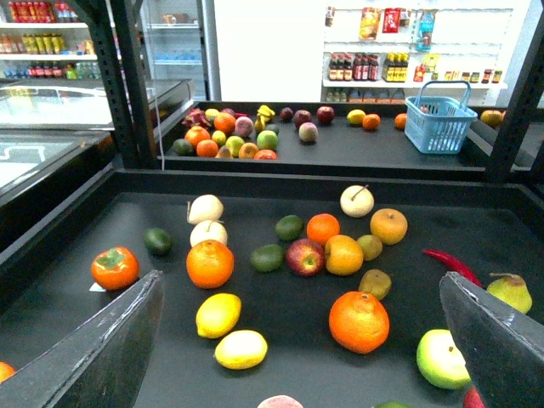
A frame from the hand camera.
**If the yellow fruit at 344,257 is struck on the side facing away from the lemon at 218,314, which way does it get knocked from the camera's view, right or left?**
Left.

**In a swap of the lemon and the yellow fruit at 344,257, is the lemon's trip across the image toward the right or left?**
Right.

